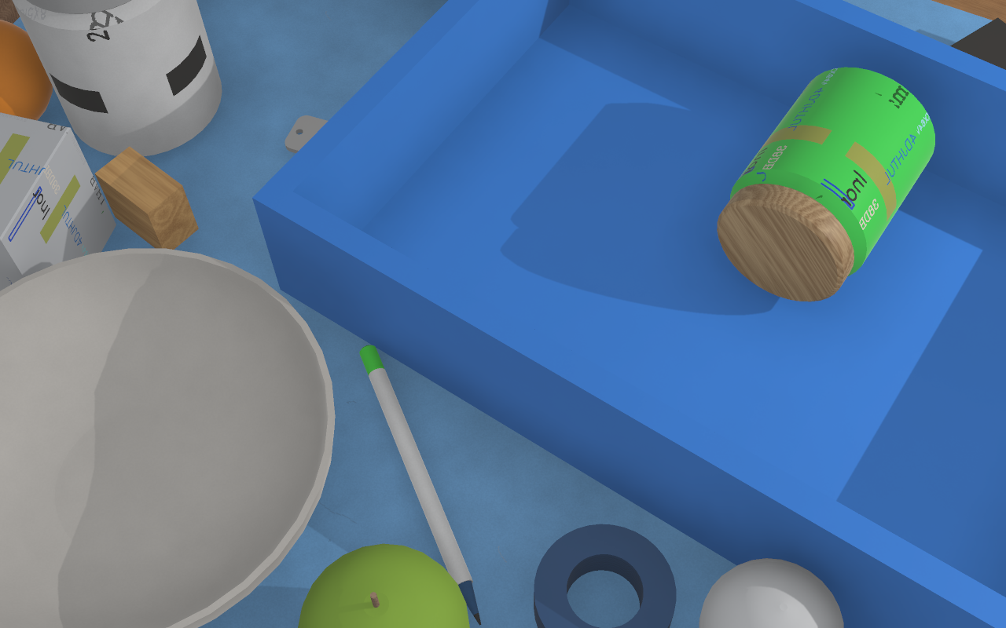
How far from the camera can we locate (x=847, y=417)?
570mm

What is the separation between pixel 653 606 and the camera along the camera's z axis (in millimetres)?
507

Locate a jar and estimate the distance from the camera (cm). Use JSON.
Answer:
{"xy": [826, 184], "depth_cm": 55.5}

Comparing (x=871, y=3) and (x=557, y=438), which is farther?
(x=871, y=3)

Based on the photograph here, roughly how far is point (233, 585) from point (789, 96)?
0.386m

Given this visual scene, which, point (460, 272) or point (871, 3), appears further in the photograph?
point (871, 3)

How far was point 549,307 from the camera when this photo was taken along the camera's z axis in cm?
60.5

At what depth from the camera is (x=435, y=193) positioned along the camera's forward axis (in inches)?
25.38

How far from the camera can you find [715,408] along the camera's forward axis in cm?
57.4

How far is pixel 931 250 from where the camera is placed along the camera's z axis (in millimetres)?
620

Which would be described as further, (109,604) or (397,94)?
(397,94)

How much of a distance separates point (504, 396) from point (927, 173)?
0.267 metres

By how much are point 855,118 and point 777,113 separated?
99 mm

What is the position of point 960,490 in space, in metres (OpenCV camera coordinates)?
(0.204, 0.079, 0.550)

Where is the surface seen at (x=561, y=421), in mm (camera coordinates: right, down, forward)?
(25, 47, 533)

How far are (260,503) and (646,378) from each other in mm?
187

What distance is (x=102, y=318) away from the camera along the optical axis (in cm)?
58.1

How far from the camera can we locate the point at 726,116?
0.670 metres

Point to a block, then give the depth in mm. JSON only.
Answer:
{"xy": [147, 200], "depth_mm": 603}
